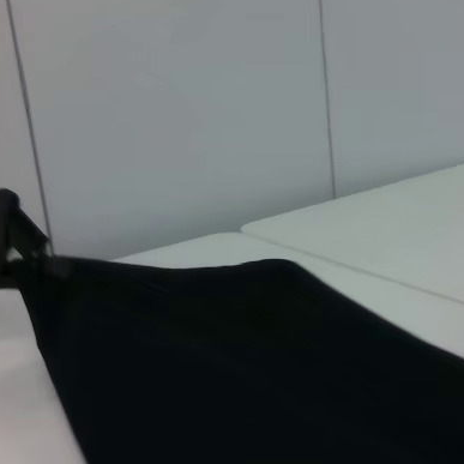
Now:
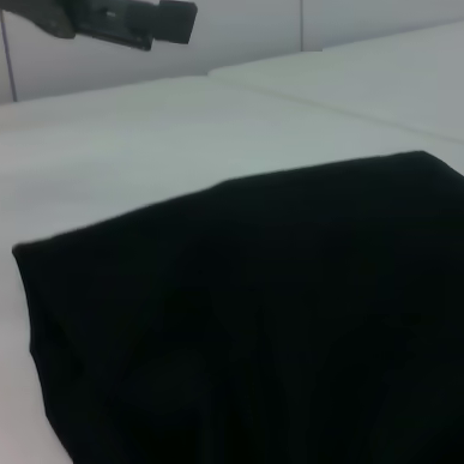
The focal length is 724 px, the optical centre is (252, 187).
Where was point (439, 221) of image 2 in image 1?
out of view
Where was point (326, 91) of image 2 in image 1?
[357, 248]
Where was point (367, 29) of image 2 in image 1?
[399, 169]
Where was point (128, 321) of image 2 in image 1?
out of view
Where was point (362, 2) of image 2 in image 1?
[392, 144]
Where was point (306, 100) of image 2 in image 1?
[337, 260]
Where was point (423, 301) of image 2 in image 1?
out of view
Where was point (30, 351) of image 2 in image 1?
out of view
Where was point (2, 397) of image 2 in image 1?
out of view
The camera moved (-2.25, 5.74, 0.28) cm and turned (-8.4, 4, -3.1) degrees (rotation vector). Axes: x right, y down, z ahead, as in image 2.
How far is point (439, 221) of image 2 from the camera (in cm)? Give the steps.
Match in image 1: out of view, so can't triangulate
Estimated depth ≈ 42.1 cm
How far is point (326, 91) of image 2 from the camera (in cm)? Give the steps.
Match in image 1: (357, 248)
Lens distortion: small
With the camera's turn undone = (357, 248) rotated by (8.4, -4, 3.1) degrees = (305, 146)
Disparity in y = 146 - 91 = 55 px
Pixels from centre = 146 - 187 = -41 px
Depth = (focal length * move down - pixels from centre * move ahead) / disparity = (724 * 5.74 - (-41) * 0.28) / 55 = (4155.76 - (-11.48)) / 55 = 4167.24 / 55 = 75.8 cm
